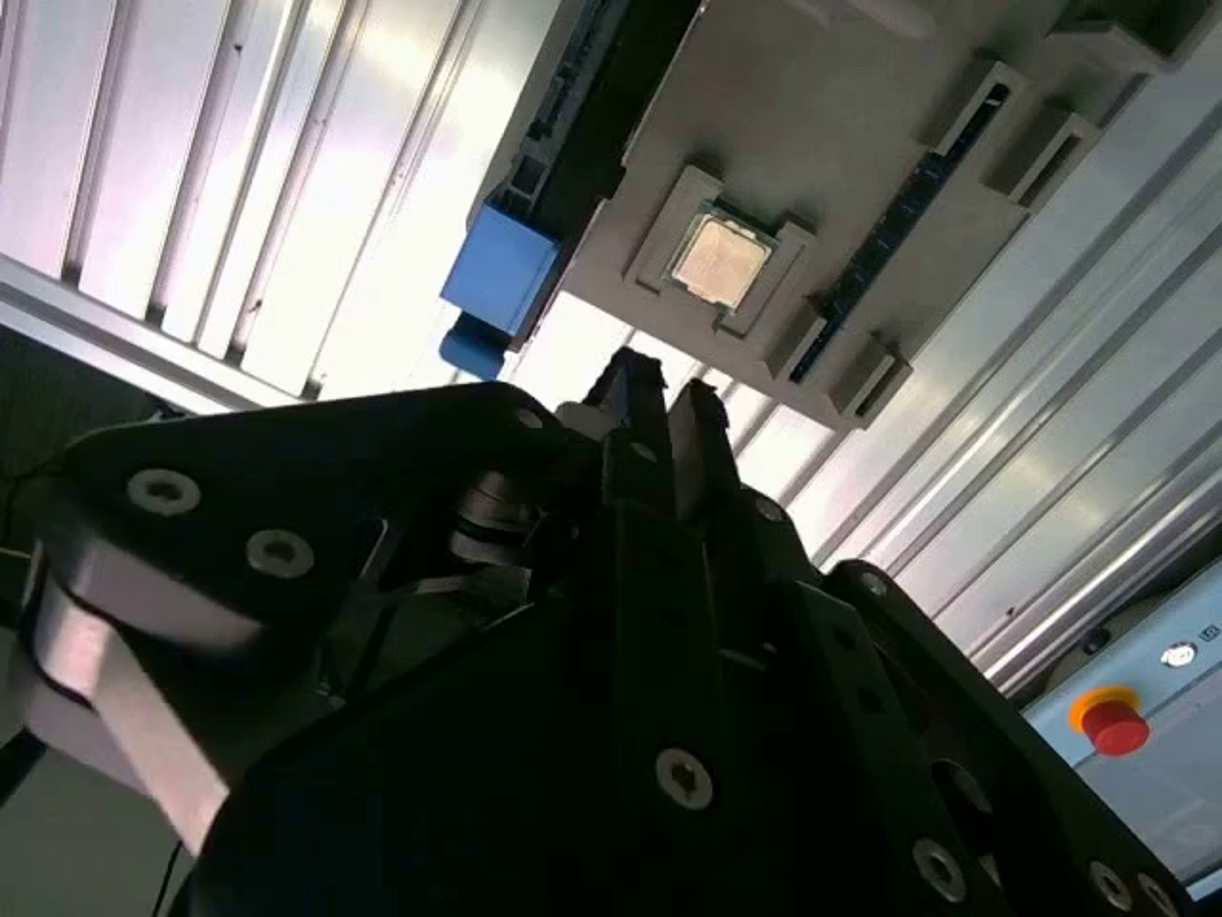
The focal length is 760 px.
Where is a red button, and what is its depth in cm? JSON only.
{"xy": [1114, 726], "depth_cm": 39.4}
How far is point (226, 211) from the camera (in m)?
0.338
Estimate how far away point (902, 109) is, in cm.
30.0
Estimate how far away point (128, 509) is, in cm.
6.9
